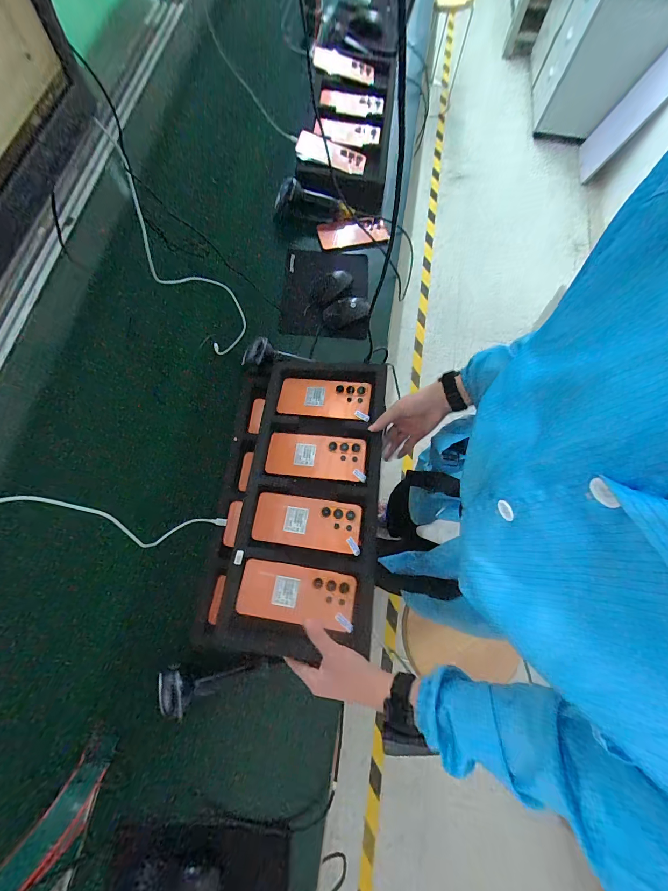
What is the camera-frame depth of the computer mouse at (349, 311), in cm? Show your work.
Edge pixels: (322, 322), (369, 304)
Real size across the line of sight ≈ 11.3 cm
Size in the image = √((369 - 322)² + (322 - 304)²) = 50 px
Focal length ≈ 340 px
Depth = focal length × real size / size in the image = 340 × 11.3 / 50 = 76.8 cm
